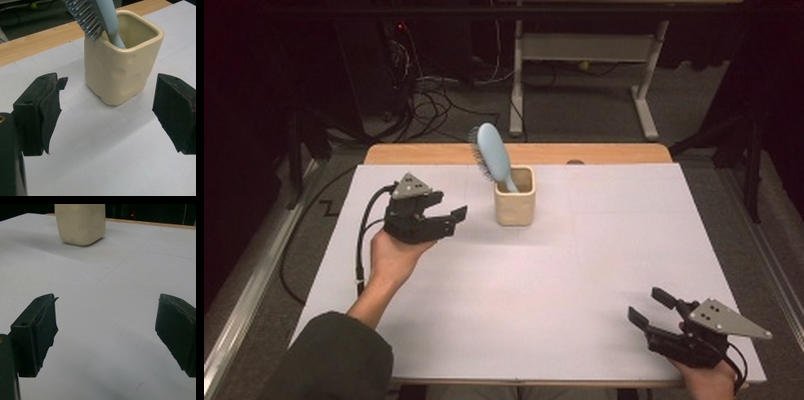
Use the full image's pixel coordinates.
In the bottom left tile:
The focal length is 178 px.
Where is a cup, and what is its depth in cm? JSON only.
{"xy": [80, 223], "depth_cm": 31.8}
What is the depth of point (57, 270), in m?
0.283
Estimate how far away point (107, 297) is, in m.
0.218
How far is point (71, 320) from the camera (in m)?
0.191
